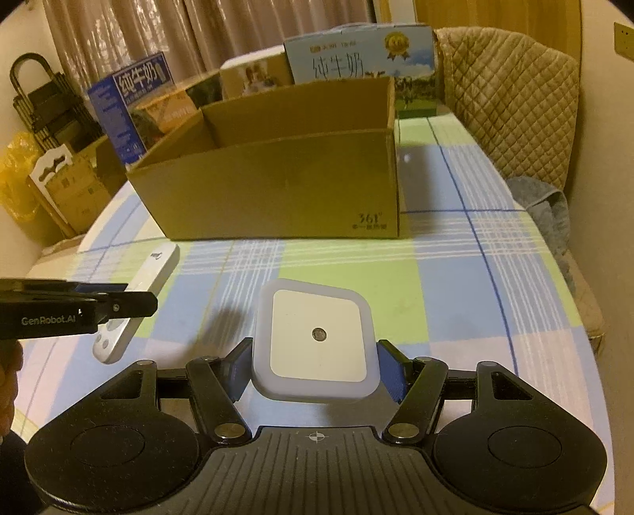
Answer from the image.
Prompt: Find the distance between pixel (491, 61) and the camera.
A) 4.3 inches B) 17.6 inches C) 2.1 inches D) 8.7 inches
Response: B) 17.6 inches

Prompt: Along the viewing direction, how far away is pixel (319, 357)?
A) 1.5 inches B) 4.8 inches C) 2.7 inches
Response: B) 4.8 inches

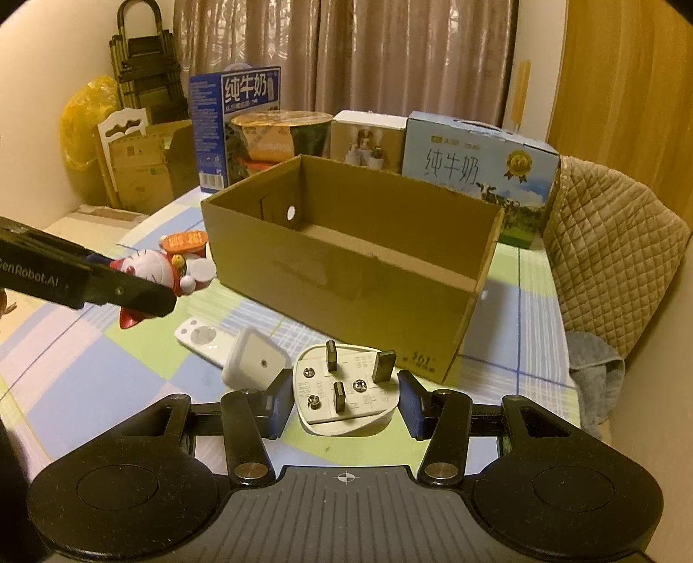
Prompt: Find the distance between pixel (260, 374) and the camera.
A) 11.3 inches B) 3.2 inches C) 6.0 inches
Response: A) 11.3 inches

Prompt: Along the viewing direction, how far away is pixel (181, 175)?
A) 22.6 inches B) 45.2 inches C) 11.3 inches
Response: B) 45.2 inches

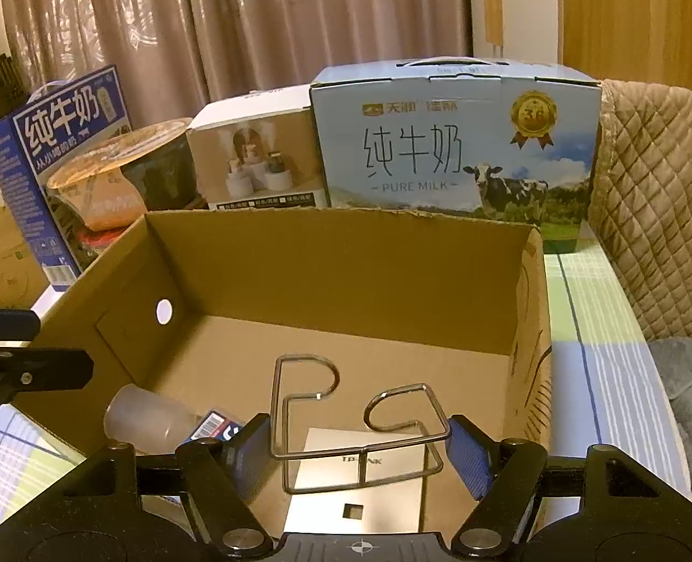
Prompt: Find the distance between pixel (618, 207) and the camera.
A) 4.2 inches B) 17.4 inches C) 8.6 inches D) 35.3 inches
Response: B) 17.4 inches

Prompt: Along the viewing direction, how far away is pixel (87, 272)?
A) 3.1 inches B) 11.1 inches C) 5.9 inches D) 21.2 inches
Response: B) 11.1 inches

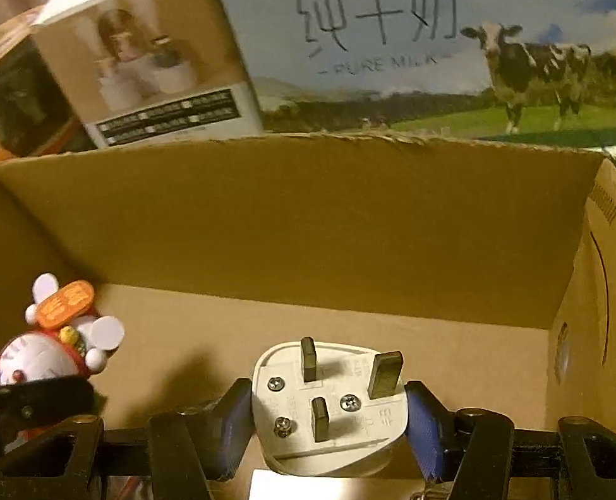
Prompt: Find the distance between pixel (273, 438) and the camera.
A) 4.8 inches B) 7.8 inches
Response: A) 4.8 inches

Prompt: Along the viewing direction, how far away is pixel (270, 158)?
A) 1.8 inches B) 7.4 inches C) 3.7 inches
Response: B) 7.4 inches

